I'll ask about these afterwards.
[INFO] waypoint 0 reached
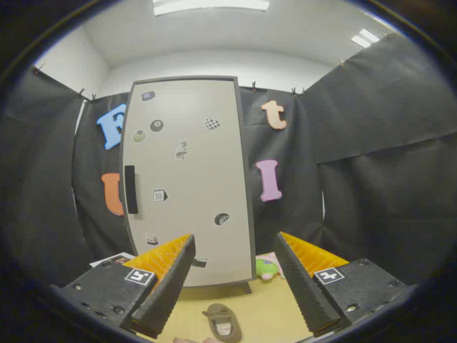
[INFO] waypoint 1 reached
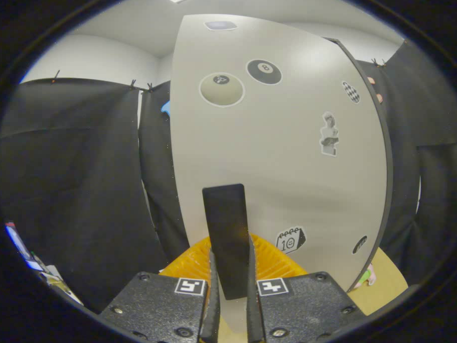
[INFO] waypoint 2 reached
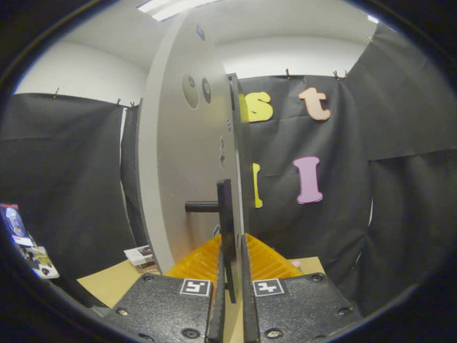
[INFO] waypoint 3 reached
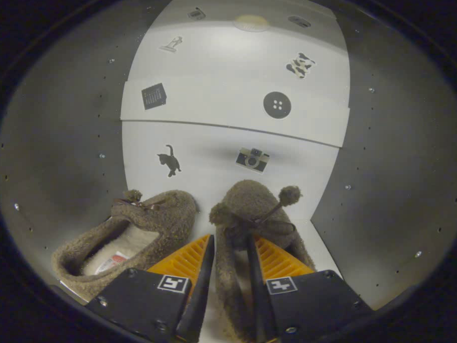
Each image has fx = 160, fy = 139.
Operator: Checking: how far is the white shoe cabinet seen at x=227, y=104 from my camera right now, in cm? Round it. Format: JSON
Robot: {"estimate_cm": 19}
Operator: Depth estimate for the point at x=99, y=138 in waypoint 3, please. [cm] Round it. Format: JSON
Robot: {"estimate_cm": 16}
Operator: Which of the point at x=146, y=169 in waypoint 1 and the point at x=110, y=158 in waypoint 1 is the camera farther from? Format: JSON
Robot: {"estimate": "point at x=146, y=169 in waypoint 1"}
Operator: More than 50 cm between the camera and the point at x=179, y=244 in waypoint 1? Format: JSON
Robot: {"estimate": true}
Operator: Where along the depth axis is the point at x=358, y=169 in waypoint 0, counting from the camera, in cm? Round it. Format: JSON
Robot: {"estimate_cm": 67}
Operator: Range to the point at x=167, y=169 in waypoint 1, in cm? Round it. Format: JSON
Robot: {"estimate_cm": 94}
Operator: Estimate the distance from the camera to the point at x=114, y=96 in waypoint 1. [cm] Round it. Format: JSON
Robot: {"estimate_cm": 77}
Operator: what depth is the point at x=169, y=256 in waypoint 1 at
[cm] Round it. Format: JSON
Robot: {"estimate_cm": 94}
